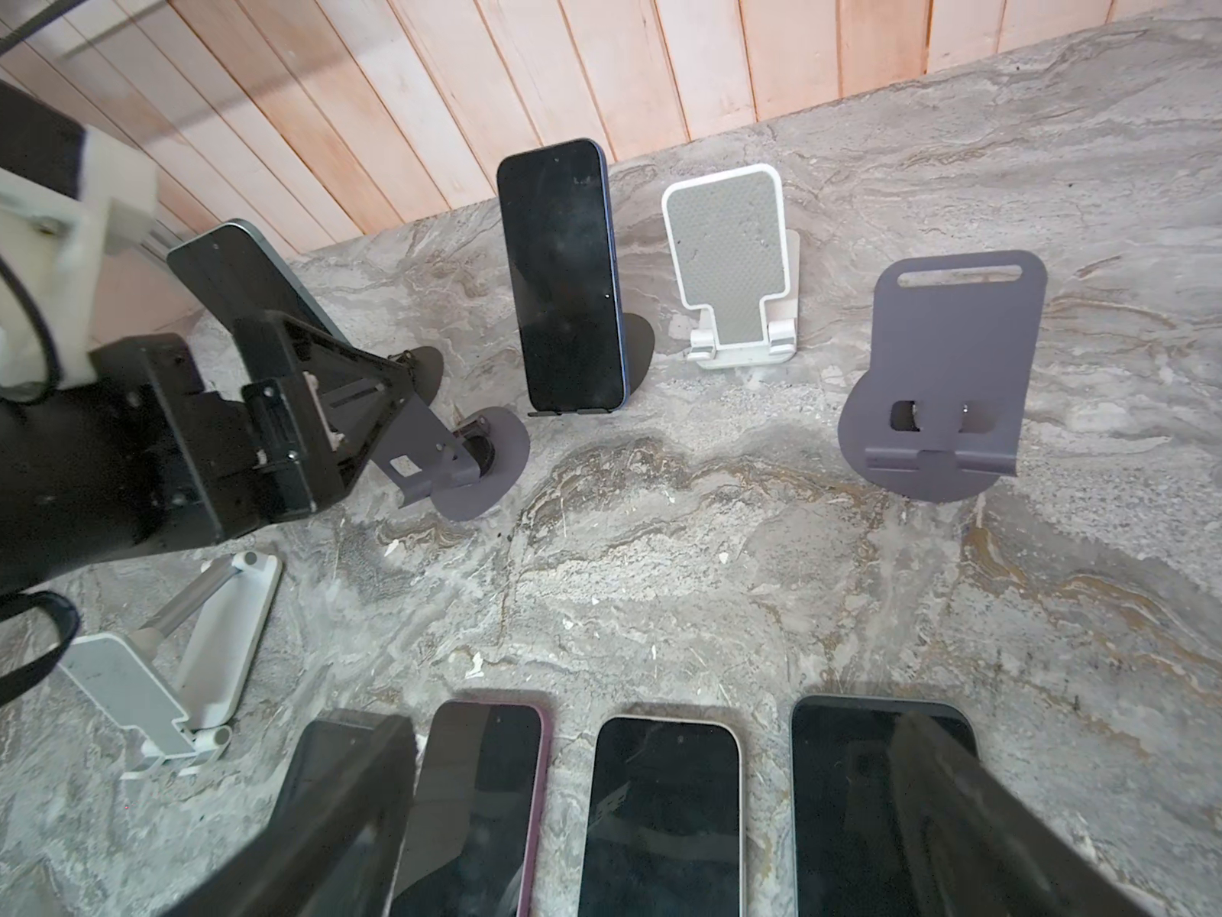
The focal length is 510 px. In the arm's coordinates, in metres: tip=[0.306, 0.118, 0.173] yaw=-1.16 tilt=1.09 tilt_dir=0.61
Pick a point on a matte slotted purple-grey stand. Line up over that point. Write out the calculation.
Matte slotted purple-grey stand: at (953, 373)
Going straight down, the gripper lands at: (779, 779)
Offset right in the picture: about 0.101 m
Offset up in the picture: about 0.129 m
Picture right, in the arm's axes = (cos(yaw), sin(yaw)) = (cos(-1.16), sin(-1.16)) = (0.399, -0.917)
Picture up, in the arm's axes = (-sin(yaw), cos(yaw)) = (0.917, 0.399)
Move = offset right * picture right + offset up * picture up = 0.101 * (0.399, -0.917) + 0.129 * (0.917, 0.399) = (0.159, -0.041) m
New position = tip + move = (0.306, 0.118) + (0.159, -0.041) = (0.465, 0.077) m
Distance to move = sqrt(0.159^2 + (-0.041)^2) = 0.164 m
Lined up before the move (within 0.02 m)? 0.164 >= 0.02, so no
